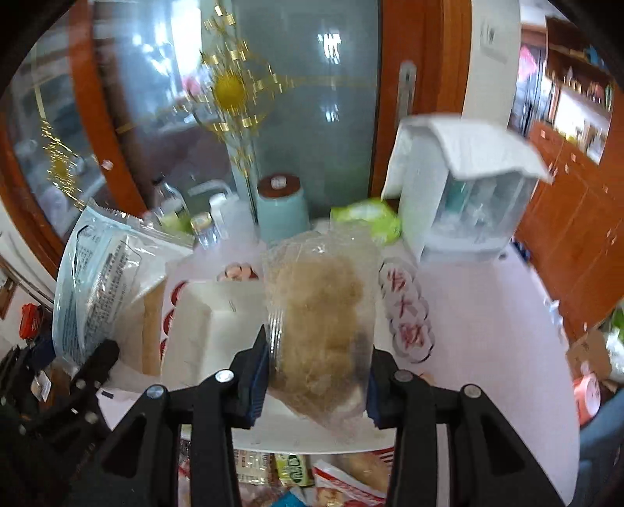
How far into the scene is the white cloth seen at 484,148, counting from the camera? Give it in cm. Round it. Looks like 26 centimeters.
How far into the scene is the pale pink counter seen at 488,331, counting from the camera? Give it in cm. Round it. Looks like 36 centimeters.
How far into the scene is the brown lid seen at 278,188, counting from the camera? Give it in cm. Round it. Looks like 44 centimeters.
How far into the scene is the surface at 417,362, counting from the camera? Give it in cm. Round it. Looks like 35 centimeters.
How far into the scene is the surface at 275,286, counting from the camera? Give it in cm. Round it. Looks like 11 centimeters.
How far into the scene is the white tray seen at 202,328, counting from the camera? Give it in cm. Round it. Looks like 39 centimeters.
